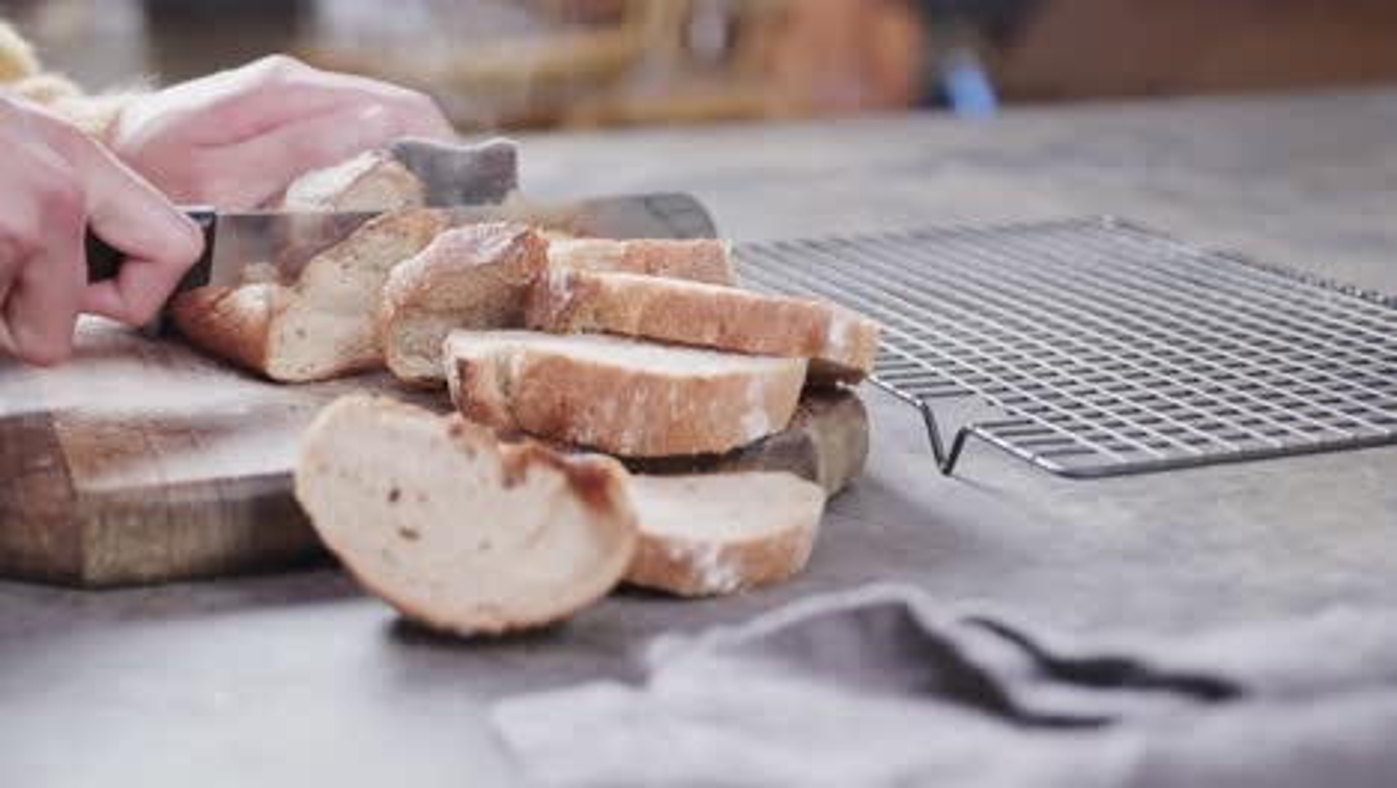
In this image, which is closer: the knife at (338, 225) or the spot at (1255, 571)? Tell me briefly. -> The nearer one is the spot at (1255, 571).
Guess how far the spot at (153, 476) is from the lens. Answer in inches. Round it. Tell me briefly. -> The depth is 36 in.
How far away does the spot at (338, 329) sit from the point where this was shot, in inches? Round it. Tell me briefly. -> It's 41 in away.
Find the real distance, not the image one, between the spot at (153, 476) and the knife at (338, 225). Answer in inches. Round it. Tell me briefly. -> My estimate is 7 in.
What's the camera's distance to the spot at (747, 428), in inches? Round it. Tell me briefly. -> 36 in from the camera.
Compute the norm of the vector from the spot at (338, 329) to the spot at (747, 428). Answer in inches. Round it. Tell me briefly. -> It comes to 7 in.
